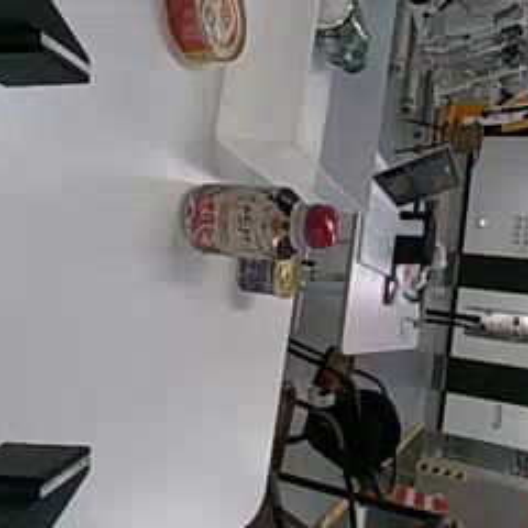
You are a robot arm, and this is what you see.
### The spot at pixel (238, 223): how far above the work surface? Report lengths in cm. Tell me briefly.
It's 6.1 centimetres up.

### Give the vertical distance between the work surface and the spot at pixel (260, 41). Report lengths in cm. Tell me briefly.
Its height is 4.4 centimetres.

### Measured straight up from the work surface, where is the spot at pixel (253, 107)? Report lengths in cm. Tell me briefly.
It's 4.4 centimetres up.

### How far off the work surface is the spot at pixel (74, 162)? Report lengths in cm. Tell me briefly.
It's 0.0 centimetres up.

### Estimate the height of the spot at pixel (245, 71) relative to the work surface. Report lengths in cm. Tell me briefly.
Its height is 3.2 centimetres.

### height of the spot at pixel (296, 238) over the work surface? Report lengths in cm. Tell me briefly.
It's 10.6 centimetres up.

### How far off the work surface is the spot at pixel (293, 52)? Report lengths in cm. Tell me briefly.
Its height is 7.9 centimetres.

